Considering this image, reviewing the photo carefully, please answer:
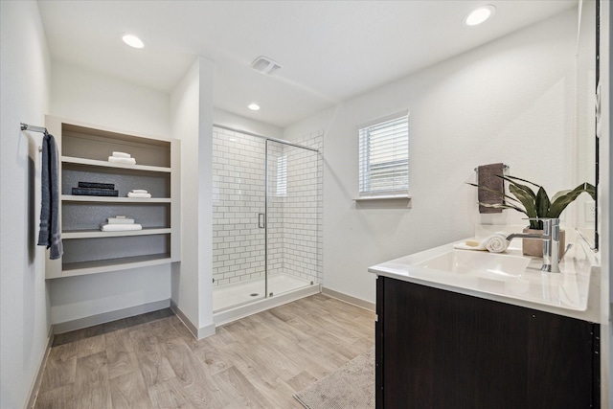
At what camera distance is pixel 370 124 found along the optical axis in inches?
115

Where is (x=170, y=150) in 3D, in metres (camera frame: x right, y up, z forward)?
(-1.45, 0.57, 2.69)

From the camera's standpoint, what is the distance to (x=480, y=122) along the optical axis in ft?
6.94

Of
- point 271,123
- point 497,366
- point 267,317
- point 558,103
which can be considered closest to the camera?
point 497,366

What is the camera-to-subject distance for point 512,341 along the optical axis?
2.48 ft

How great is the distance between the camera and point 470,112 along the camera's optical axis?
85.4 inches

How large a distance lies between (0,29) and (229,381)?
7.17 ft

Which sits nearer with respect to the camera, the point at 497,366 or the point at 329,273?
the point at 497,366

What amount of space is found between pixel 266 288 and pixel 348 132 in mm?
2197

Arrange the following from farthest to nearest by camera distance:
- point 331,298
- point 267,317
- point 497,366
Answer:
point 331,298 → point 267,317 → point 497,366

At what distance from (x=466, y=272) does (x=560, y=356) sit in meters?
0.88

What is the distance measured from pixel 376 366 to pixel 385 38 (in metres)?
2.30

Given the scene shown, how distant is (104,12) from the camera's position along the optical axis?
1.80 metres

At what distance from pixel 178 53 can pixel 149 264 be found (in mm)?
2039

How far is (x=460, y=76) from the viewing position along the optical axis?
7.35 ft

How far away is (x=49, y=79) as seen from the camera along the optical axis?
7.41 feet

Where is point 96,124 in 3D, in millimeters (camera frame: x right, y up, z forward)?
(-1977, 747, 2361)

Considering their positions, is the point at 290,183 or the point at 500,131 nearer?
the point at 500,131

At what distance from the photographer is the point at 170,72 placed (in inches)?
102

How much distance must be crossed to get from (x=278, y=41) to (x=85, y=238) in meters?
2.51

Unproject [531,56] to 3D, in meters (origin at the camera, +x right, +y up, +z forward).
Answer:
(1.68, 1.11, 1.88)

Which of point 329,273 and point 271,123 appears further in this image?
point 271,123

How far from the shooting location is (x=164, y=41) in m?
2.11
